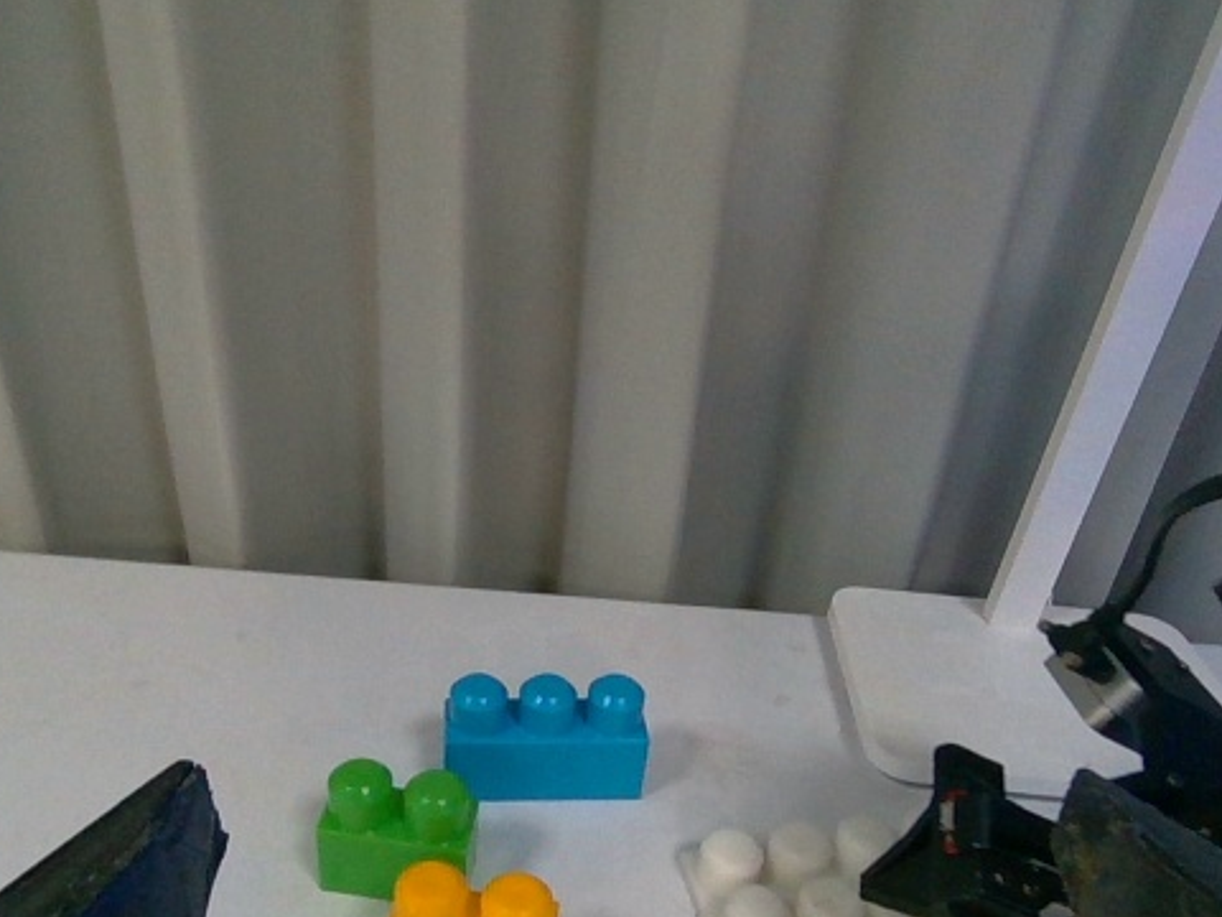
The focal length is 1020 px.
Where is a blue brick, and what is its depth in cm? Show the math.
Pixel: (546, 742)
Edges: (446, 736), (647, 736)
Size in the image = 647 - 446 = 201 px
Real size ≈ 9.5 cm
Distance = focal length · real size / size in the image = 1020 · 9.5 / 201 = 48.2 cm
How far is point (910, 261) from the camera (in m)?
0.573
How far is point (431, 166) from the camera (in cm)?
55.6
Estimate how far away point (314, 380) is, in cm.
65.6
